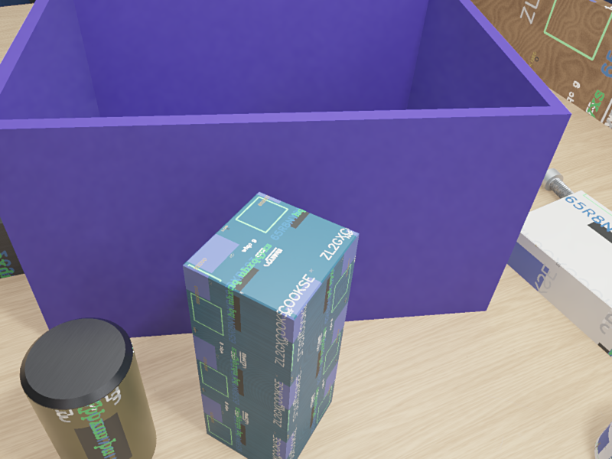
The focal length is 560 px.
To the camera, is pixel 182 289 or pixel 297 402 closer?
pixel 297 402

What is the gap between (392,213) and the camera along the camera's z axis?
43.5 centimetres

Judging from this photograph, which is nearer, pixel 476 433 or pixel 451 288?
pixel 476 433

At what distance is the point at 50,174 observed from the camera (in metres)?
0.369

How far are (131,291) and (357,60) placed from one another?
0.382m

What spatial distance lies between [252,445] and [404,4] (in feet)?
1.587

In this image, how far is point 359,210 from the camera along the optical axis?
1.405ft

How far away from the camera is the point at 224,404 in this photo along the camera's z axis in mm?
385

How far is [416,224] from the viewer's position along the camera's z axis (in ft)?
1.466

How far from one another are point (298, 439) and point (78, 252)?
0.214m

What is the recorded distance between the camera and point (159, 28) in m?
0.602

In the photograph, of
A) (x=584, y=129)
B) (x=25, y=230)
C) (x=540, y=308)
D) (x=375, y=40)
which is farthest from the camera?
(x=584, y=129)

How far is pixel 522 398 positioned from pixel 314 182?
261mm

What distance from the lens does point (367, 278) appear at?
484 mm

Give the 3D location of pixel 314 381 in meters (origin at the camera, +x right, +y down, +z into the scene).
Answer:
(0.005, 0.102, 0.373)

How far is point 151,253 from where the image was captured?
0.430 metres

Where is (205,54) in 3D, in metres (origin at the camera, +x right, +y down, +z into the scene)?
(-0.114, -0.197, 0.628)

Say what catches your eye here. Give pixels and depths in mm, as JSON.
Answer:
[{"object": "can", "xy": [89, 392], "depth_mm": 323}, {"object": "box", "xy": [269, 325], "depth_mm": 295}]
